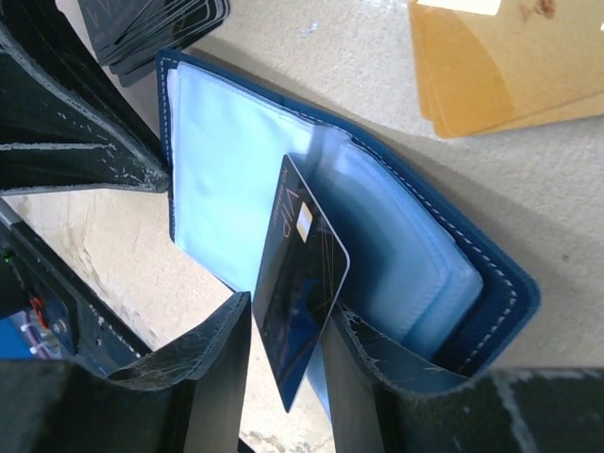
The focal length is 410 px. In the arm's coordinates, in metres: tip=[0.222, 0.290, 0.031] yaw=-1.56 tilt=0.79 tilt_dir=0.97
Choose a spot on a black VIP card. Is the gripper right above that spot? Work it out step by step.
Black VIP card: pixel (306, 257)
Spot straight below the gripper: (284, 304)
Gap right in the picture ~ 0.013 m
Gap up in the picture ~ 0.025 m
Picture right, in the arm's axes = (cos(yaw), sin(yaw)) = (cos(-1.56), sin(-1.56)) = (0.011, -1.000)
Picture up, in the arm's axes = (-sin(yaw), cos(yaw)) = (1.000, 0.011)
Move = gap right * picture right + gap up * picture up = 0.013 * (0.011, -1.000) + 0.025 * (1.000, 0.011) = (0.025, -0.013) m
Target = tip + move = (0.222, 0.290) + (0.025, -0.013) = (0.247, 0.277) m
Distance to move = sqrt(0.025**2 + (-0.013)**2) = 0.028 m
Lined up (within 0.02 m)? 0.028 >= 0.02, so no
